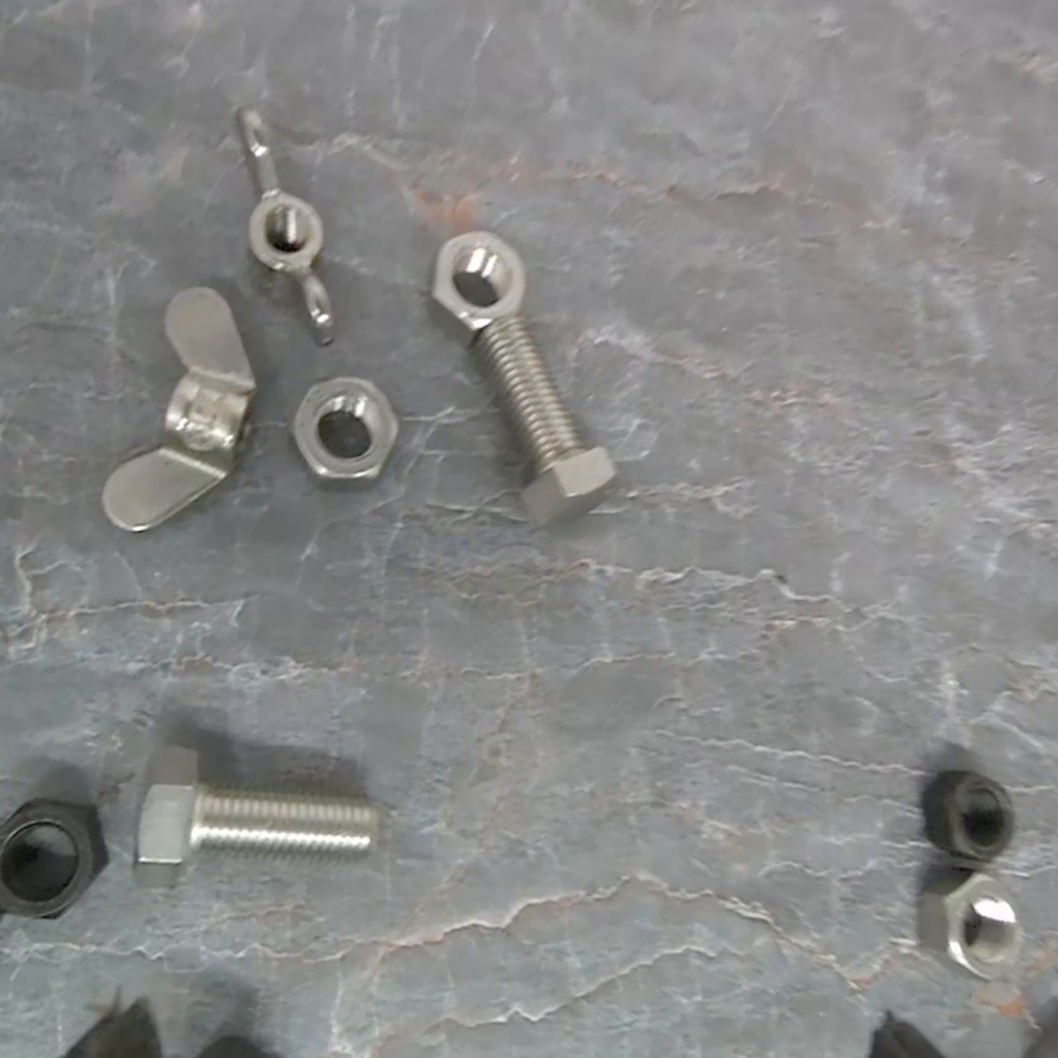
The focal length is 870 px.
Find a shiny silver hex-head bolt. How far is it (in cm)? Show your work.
Location: (475, 284)
Edges: (458, 235), (581, 513)
Span in the image = √((581 - 458)² + (513 - 235)²) = 304 px
Actual span ≈ 7.7 cm
Depth = focal length · actual span / span in the image = 870 · 7.7 / 304 = 22.0 cm
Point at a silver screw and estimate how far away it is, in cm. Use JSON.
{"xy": [200, 817], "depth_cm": 18.3}
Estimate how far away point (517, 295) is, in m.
0.226
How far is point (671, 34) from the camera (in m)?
0.267
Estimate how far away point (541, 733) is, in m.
0.221
